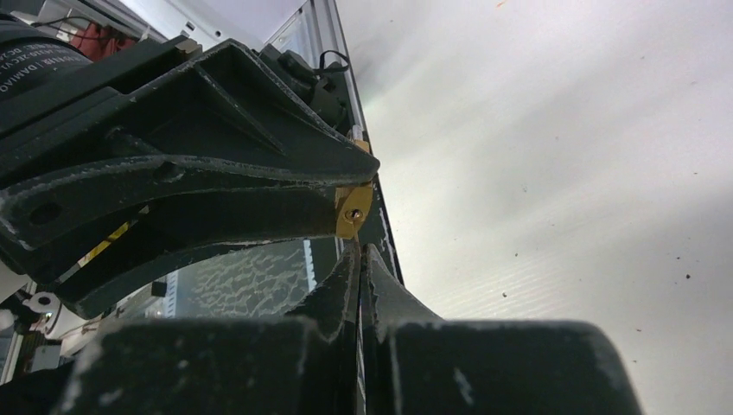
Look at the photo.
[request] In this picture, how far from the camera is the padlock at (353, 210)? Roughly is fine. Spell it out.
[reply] Seventeen centimetres
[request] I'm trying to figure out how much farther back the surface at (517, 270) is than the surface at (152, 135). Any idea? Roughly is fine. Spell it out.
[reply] Nineteen centimetres
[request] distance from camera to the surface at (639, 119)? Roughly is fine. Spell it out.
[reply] Twenty-nine centimetres
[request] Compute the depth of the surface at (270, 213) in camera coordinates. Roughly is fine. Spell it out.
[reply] Eighteen centimetres
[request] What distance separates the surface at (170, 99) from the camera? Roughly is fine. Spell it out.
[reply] Thirteen centimetres
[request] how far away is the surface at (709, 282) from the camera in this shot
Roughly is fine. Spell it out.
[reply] Twenty-four centimetres
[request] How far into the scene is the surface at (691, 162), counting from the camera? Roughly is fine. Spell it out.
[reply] Twenty-six centimetres
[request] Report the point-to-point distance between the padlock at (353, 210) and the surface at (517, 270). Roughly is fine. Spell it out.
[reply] Twenty-one centimetres
